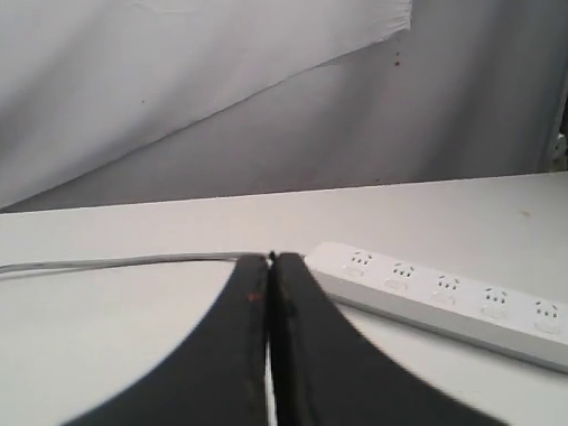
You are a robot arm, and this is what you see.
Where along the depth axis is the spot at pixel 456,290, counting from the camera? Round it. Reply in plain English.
The photo places the spot at pixel 456,290 at a depth of 55 centimeters.

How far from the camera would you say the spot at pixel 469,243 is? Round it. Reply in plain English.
In camera coordinates, the spot at pixel 469,243 has a depth of 70 centimeters.

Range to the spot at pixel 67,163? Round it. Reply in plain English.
The camera is separated from the spot at pixel 67,163 by 90 centimeters.

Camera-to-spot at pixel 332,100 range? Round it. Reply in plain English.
The depth of the spot at pixel 332,100 is 109 centimeters.

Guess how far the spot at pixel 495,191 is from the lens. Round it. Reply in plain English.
The camera sees the spot at pixel 495,191 at a depth of 88 centimeters.

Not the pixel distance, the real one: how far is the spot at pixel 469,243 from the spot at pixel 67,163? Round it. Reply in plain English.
distance from the spot at pixel 469,243 to the spot at pixel 67,163 is roughly 63 centimeters

